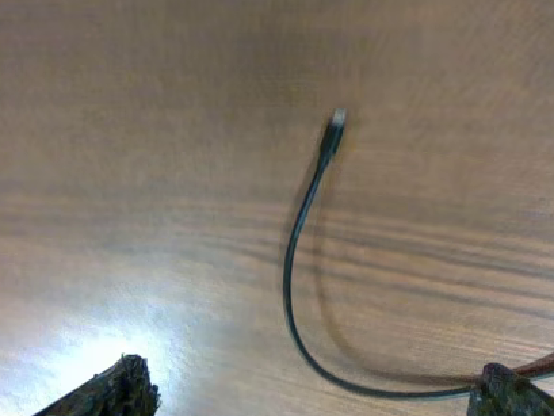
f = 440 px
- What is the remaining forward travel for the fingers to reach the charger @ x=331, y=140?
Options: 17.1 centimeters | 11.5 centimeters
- 17.1 centimeters
